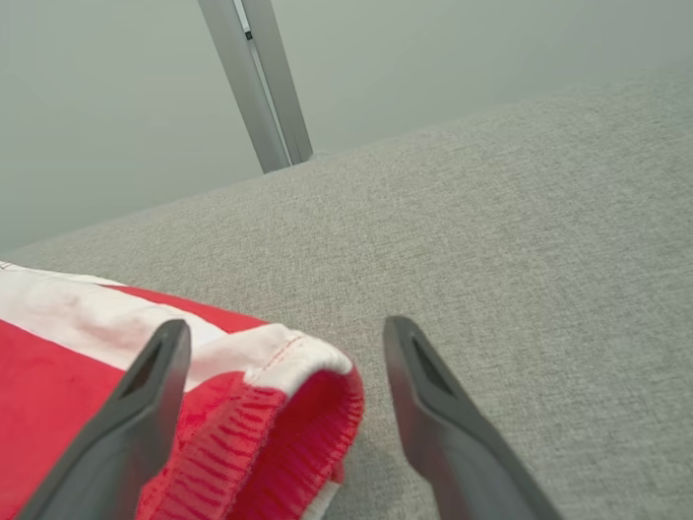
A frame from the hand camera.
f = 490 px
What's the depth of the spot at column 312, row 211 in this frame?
Along the camera's viewing axis, the spot at column 312, row 211 is 27.9 cm out.
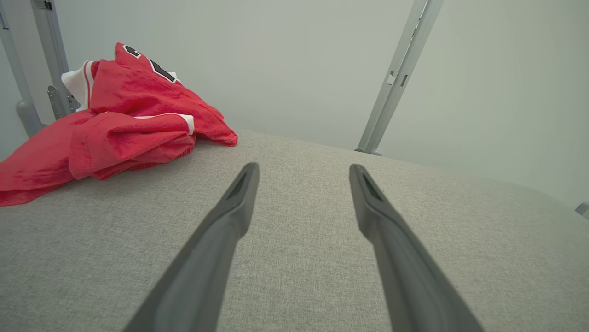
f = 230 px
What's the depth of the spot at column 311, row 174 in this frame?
Along the camera's viewing axis, the spot at column 311, row 174 is 34.9 cm out.
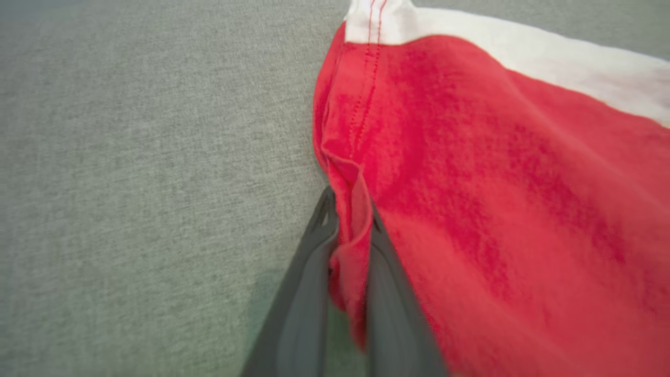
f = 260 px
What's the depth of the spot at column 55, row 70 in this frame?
Along the camera's viewing axis, the spot at column 55, row 70 is 12.1 cm out.
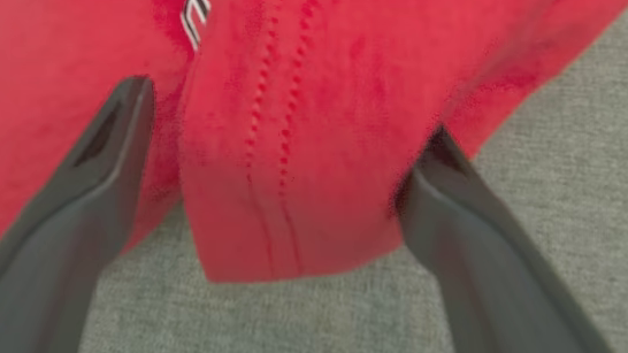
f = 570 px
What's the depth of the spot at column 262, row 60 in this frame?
Along the camera's viewing axis, the spot at column 262, row 60 is 8.2 cm out.
